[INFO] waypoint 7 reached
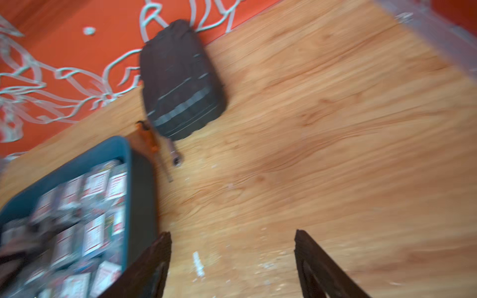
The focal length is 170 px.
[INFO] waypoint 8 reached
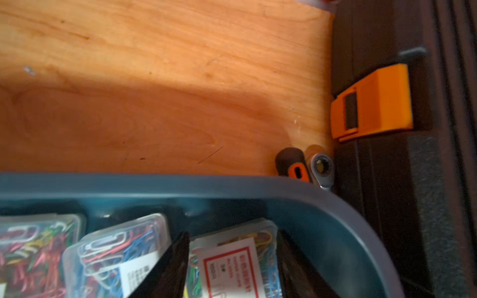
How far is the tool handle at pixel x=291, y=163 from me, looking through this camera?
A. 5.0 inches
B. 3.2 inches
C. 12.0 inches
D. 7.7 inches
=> A. 5.0 inches
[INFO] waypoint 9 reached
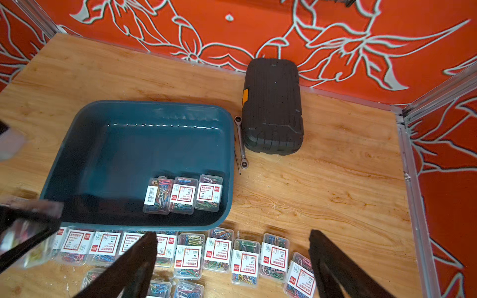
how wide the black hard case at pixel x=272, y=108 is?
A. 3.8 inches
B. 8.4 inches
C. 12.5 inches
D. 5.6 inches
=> D. 5.6 inches
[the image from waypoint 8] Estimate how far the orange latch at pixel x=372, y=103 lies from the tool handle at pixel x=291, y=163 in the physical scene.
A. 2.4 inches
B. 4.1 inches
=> A. 2.4 inches
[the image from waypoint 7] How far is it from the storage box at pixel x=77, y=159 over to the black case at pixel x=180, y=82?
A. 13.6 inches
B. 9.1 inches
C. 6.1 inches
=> B. 9.1 inches
